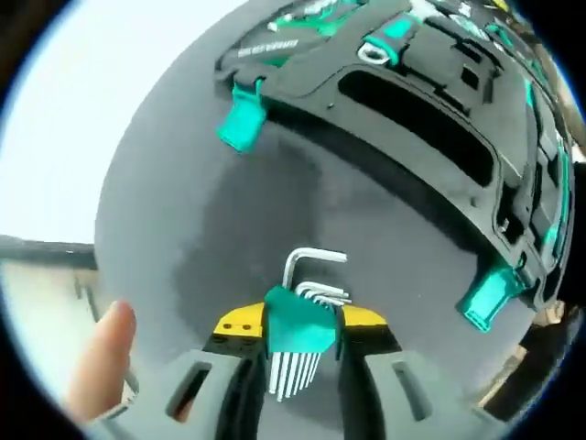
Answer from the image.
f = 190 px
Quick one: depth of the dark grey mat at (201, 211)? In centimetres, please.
16 cm.
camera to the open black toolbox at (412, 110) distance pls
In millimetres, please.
About 88 mm.
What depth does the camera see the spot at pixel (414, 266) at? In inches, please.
About 4 in from the camera.
